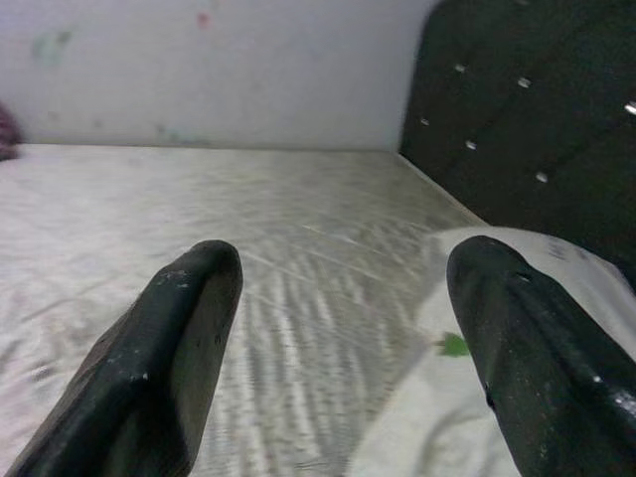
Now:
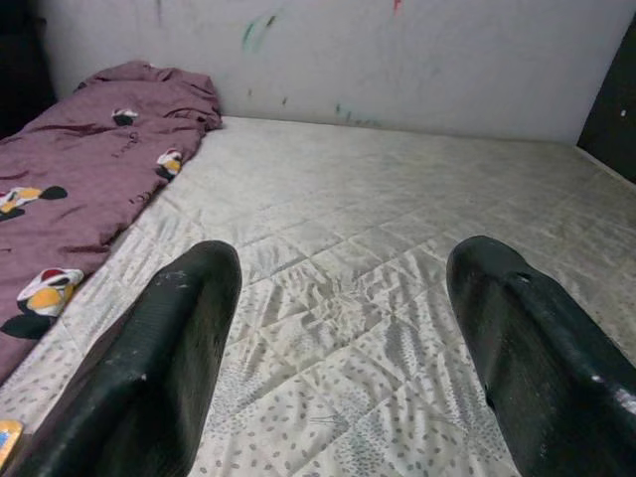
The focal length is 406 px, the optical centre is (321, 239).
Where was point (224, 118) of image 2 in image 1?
[21, 146]
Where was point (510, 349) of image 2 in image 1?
on the gripper
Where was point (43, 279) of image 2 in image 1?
out of view
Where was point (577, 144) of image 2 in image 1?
[398, 151]
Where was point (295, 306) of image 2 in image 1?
[35, 361]
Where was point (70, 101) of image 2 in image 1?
out of view
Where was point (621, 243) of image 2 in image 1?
[415, 243]
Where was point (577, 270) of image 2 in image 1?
[367, 275]
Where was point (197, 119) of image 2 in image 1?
out of view
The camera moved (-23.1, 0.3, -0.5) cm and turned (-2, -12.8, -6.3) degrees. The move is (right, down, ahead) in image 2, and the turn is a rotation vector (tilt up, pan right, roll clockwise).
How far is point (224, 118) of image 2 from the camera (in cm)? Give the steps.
Match in image 1: (21, 146)
Lens distortion: small
With the camera's turn undone = (21, 146) rotated by (2, 12.8, 6.3) degrees = (152, 119)
Disparity in x = 152 − 224 = -72 px
Pixels from centre = 152 − 321 = -169 px
Depth = (focal length × move right − pixels from centre × move ahead) ÷ disparity = (406 × (-23.1) − (-169) × (-0.5)) ÷ (-72) = (-9378.6 − 84.5) ÷ (-72) = -9463.1 ÷ (-72) = 131.4 cm
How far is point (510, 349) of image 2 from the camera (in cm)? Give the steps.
Match in image 1: it moves with the camera, so can't triangulate
Depth by eye ≈ 7.4 cm
